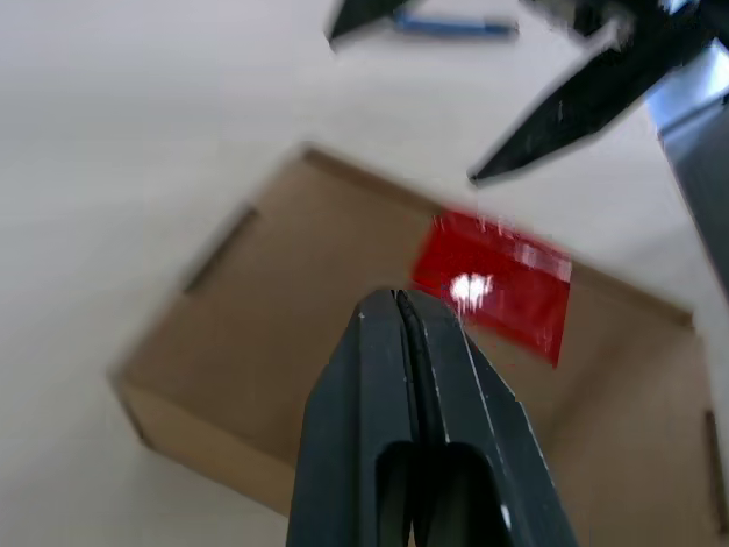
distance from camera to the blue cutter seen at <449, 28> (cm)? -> 33.1 centimetres
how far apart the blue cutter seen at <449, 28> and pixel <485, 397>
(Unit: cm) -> 33.6 centimetres
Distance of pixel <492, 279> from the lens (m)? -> 0.131 metres
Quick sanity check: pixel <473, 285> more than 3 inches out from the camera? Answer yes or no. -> Yes
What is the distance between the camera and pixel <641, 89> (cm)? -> 13.1 centimetres
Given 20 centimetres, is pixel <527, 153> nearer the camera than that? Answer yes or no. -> Yes
